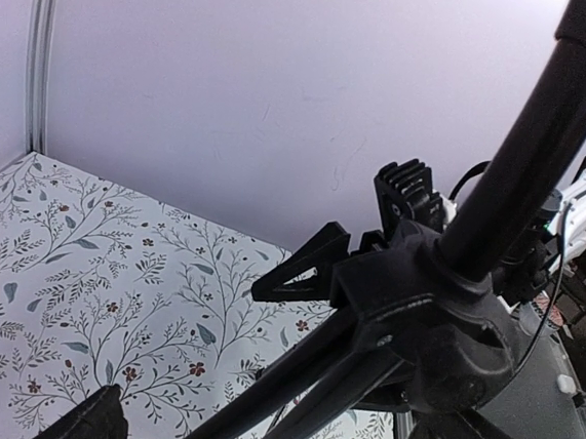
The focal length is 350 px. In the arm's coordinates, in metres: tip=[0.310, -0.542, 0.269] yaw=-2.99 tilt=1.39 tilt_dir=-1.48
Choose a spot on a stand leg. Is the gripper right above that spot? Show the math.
Stand leg: pixel (322, 348)
Going straight down, the gripper lands: below the image
Error right in the image ~ 0.010 m
Error up in the image ~ 0.016 m
Image right, in the arm's axes = (cos(yaw), sin(yaw)) = (cos(-2.99), sin(-2.99)) = (-0.989, -0.151)
Image up, in the arm's axes = (-sin(yaw), cos(yaw)) = (0.151, -0.989)
Move = error right * image right + error up * image up = 0.010 * (-0.989, -0.151) + 0.016 * (0.151, -0.989) = (-0.007, -0.017) m
Target = tip + move = (0.310, -0.542) + (-0.007, -0.017) = (0.303, -0.559) m
Length of the move = sqrt((-0.007)**2 + (-0.017)**2) = 0.018 m
Lined up (within 0.02 m)? 0.018 < 0.02, so yes
